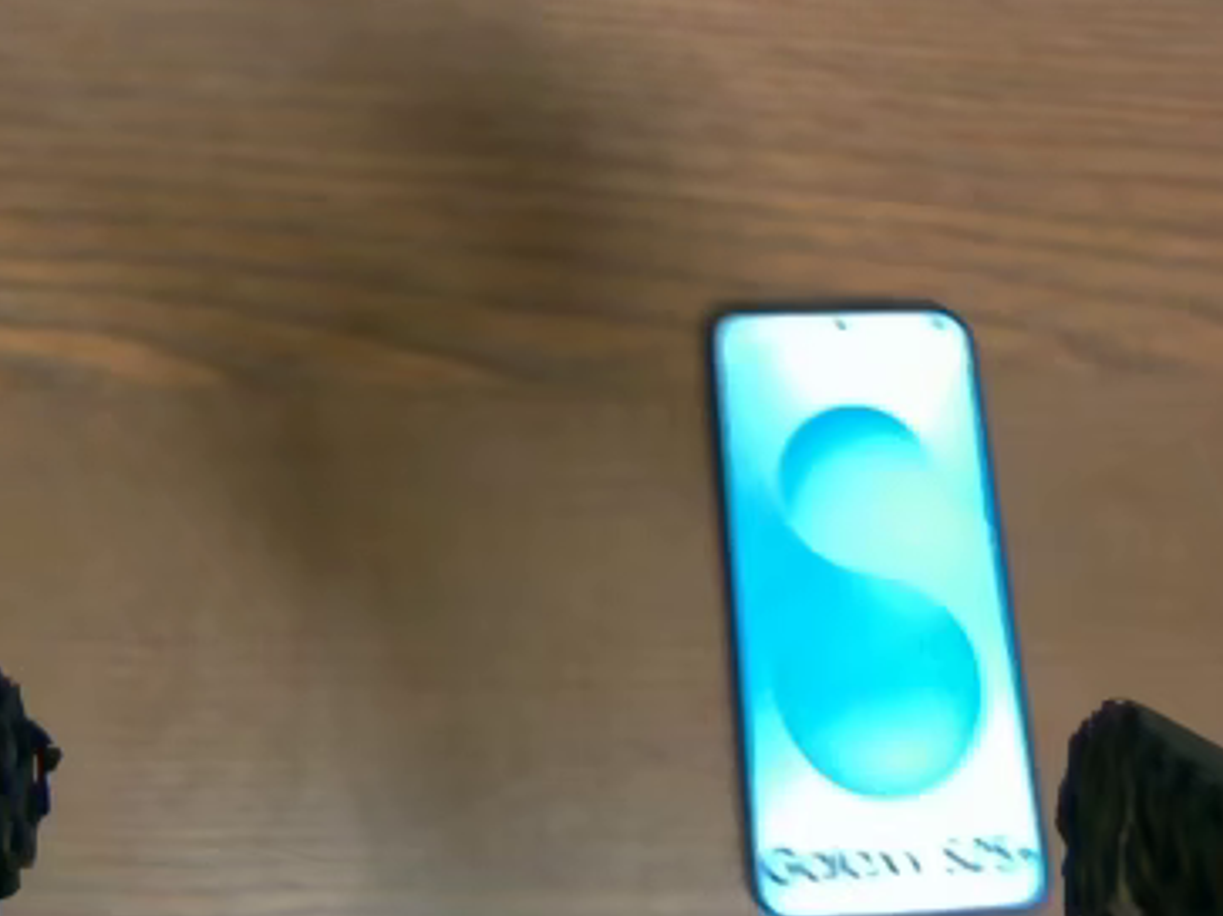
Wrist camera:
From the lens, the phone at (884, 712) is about 10.9 inches away.
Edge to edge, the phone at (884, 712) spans 2.9 inches.
